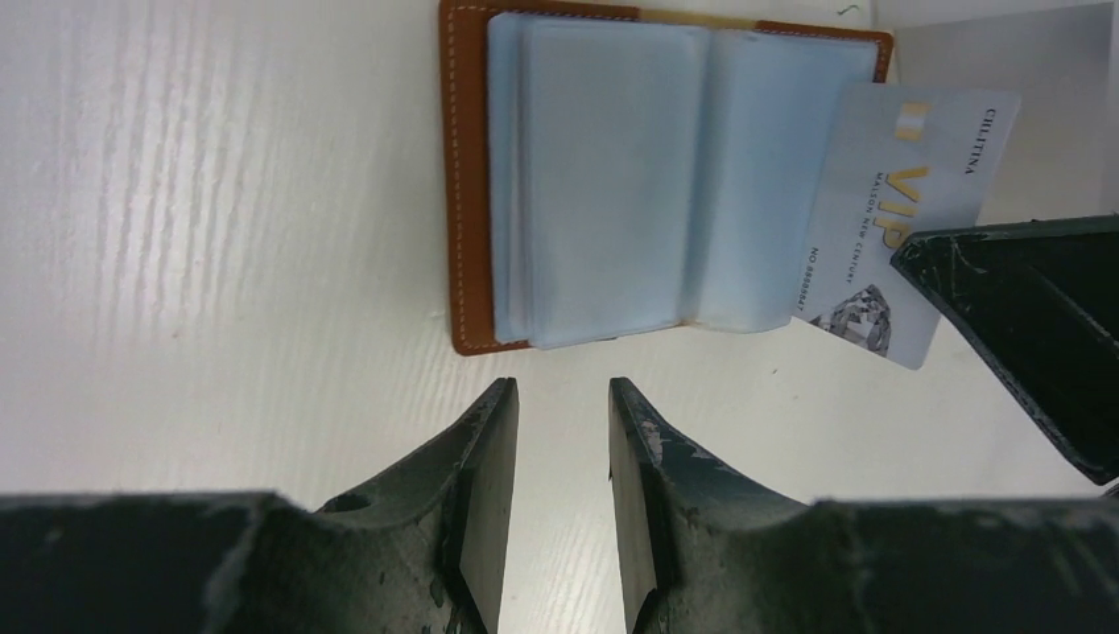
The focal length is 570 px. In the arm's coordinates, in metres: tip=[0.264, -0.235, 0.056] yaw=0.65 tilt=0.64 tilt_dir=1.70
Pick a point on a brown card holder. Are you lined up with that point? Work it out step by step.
Brown card holder: pixel (475, 340)
Spot straight below the gripper: (521, 341)
Error right in the image ≈ -0.013 m
Error up in the image ≈ 0.000 m
Image right, in the arm's axes = (cos(yaw), sin(yaw)) = (cos(0.65), sin(0.65)) = (0.796, 0.605)
Image up, in the arm's axes = (-sin(yaw), cos(yaw)) = (-0.605, 0.796)
Move = error right · image right + error up · image up = -0.013 · (0.796, 0.605) + 0.000 · (-0.605, 0.796) = (-0.010, -0.008) m
Goal = tip + move = (0.264, -0.235) + (-0.010, -0.008) = (0.254, -0.243) m
Distance to move = √((-0.010)² + (-0.008)²) = 0.013 m
Lined up (within 0.02 m)? 0.013 < 0.02, so yes
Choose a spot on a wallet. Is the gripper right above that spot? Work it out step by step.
Wallet: pixel (639, 119)
Spot straight below the gripper: (521, 341)
Error right in the image ≈ 0.044 m
Error up in the image ≈ 0.067 m
Image right, in the arm's axes = (cos(yaw), sin(yaw)) = (cos(0.65), sin(0.65)) = (0.796, 0.605)
Image up, in the arm's axes = (-sin(yaw), cos(yaw)) = (-0.605, 0.796)
Move = error right · image right + error up · image up = 0.044 · (0.796, 0.605) + 0.067 · (-0.605, 0.796) = (-0.006, 0.080) m
Goal = tip + move = (0.264, -0.235) + (-0.006, 0.080) = (0.258, -0.155) m
Distance to move = √((-0.006)² + 0.080²) = 0.080 m
Lined up (within 0.02 m)? 0.080 ≥ 0.02, so no
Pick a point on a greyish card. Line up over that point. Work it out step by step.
Greyish card: pixel (919, 138)
Spot straight below the gripper: (521, 341)
Error right in the image ≈ 0.124 m
Error up in the image ≈ 0.061 m
Image right, in the arm's axes = (cos(yaw), sin(yaw)) = (cos(0.65), sin(0.65)) = (0.796, 0.605)
Image up, in the arm's axes = (-sin(yaw), cos(yaw)) = (-0.605, 0.796)
Move = error right · image right + error up · image up = 0.124 · (0.796, 0.605) + 0.061 · (-0.605, 0.796) = (0.062, 0.124) m
Goal = tip + move = (0.264, -0.235) + (0.062, 0.124) = (0.326, -0.111) m
Distance to move = √(0.062² + 0.124²) = 0.139 m
Lined up already (within 0.02 m)? 0.139 ≥ 0.02, so no
